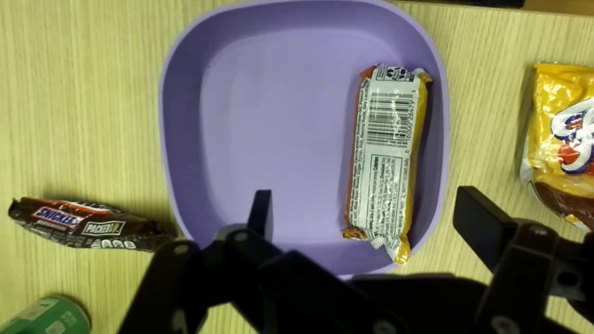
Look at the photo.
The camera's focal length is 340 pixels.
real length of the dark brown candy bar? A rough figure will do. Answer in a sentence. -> End to end, the dark brown candy bar spans about 0.11 metres.
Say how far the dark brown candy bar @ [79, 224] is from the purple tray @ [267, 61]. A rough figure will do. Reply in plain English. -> Straight-line distance, the dark brown candy bar @ [79, 224] to the purple tray @ [267, 61]: 0.19 metres.
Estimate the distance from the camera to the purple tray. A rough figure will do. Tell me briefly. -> The purple tray is at a depth of 0.24 metres.
